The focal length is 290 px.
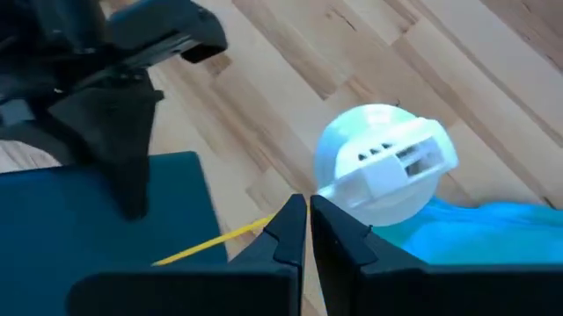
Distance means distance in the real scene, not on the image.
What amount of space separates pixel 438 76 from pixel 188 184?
265mm

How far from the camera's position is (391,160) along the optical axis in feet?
0.324

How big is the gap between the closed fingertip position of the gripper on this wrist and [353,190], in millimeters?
18

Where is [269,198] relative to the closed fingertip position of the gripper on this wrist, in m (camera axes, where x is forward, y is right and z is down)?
(0.219, -0.027, 0.025)

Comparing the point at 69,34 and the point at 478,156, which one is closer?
the point at 69,34

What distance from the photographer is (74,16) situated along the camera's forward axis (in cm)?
14.5

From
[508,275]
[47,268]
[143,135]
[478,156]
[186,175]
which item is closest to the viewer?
[508,275]

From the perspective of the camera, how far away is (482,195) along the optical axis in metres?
0.284

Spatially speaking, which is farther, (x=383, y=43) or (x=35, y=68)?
(x=383, y=43)

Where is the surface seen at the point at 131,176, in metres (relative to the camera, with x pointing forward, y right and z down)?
(0.176, -0.095, 0.010)

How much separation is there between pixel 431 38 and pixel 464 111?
8.2cm

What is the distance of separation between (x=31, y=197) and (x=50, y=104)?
4.9 centimetres

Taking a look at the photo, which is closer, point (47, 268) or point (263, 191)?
point (47, 268)

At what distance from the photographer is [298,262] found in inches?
2.34

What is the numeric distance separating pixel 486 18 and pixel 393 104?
0.120 meters

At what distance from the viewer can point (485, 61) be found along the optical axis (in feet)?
0.923

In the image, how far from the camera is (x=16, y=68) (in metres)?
0.147

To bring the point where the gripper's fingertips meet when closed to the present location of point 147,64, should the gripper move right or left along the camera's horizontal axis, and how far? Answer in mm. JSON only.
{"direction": "left", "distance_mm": 86}

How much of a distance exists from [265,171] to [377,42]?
18.6 cm

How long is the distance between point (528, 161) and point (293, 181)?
0.234 metres

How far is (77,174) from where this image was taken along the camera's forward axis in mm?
158

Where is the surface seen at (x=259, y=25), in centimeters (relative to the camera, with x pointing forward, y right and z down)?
(32.8, -2.8, -15.7)

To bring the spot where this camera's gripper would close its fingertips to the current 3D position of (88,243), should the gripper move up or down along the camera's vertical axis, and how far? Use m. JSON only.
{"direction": "down", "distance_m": 0.027}

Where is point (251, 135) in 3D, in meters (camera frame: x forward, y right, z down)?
(0.332, -0.038, -0.029)

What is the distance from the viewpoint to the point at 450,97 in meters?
0.288

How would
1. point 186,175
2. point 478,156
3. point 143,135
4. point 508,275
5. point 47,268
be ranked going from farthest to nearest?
point 478,156, point 186,175, point 143,135, point 47,268, point 508,275

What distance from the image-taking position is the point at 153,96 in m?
0.180
